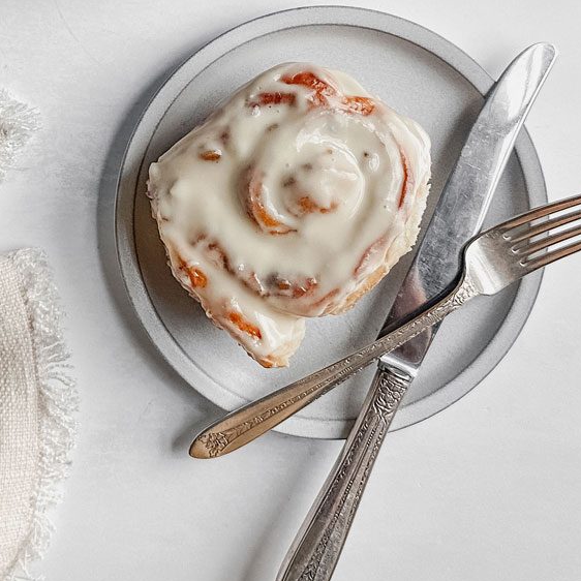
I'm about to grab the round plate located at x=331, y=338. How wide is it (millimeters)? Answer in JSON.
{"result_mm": 158}
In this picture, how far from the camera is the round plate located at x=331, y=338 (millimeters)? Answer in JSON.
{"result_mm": 540}
